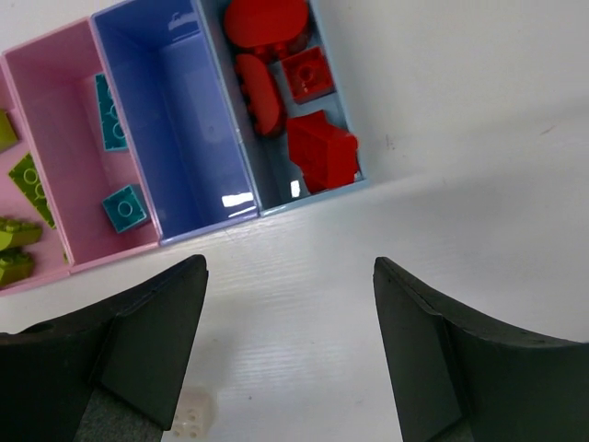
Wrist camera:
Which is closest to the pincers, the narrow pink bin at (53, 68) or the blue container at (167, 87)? The closer one is the blue container.
